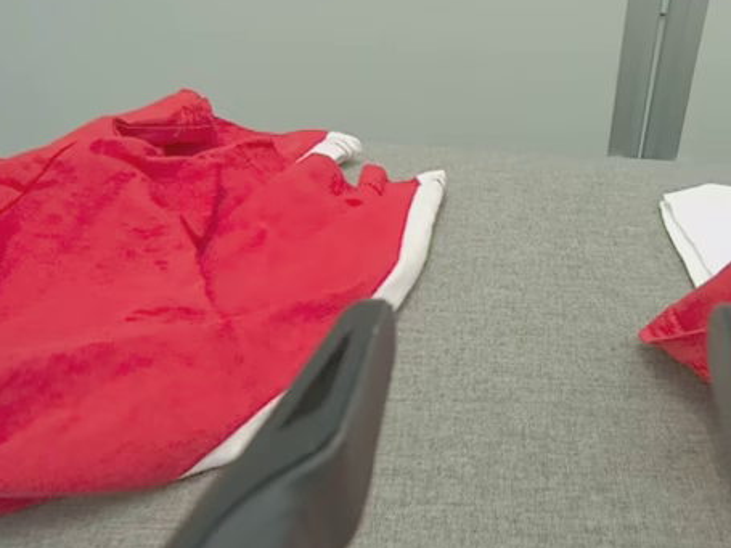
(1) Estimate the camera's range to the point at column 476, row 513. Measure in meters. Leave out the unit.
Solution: 0.234
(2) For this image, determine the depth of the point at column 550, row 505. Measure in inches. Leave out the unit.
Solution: 9.2
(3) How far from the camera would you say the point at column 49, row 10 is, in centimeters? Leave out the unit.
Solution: 81.2
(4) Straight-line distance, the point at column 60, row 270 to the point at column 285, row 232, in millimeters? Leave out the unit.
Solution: 89
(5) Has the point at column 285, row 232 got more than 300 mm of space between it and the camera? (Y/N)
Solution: Y
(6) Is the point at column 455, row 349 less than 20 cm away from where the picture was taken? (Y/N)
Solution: N
